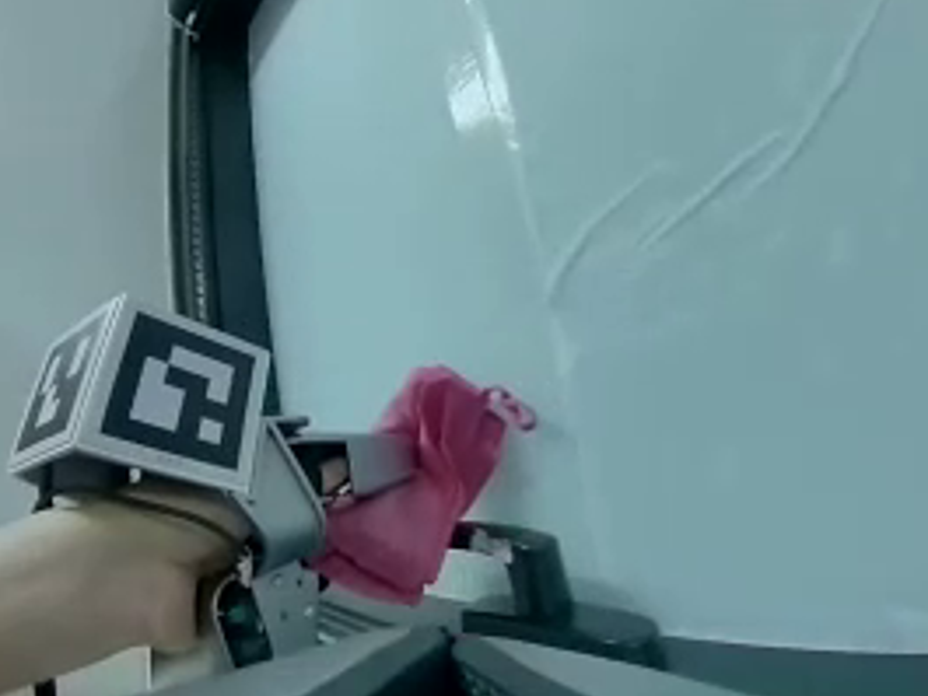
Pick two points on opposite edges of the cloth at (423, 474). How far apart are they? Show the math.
Real size ≈ 13.4 cm
Opposite edges: (355, 589), (477, 385)
Apparent size = √((477 - 355)² + (589 - 385)²) = 238 px
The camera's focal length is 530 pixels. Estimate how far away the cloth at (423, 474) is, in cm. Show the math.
Depth = focal length × real size / apparent size = 530 × 13.4 / 238 = 29.8 cm
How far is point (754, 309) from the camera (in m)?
0.200
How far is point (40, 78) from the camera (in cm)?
54.8
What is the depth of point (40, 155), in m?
0.539
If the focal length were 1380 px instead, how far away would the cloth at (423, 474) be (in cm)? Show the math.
Depth = focal length × real size / apparent size = 1380 × 13.4 / 238 = 77.7 cm
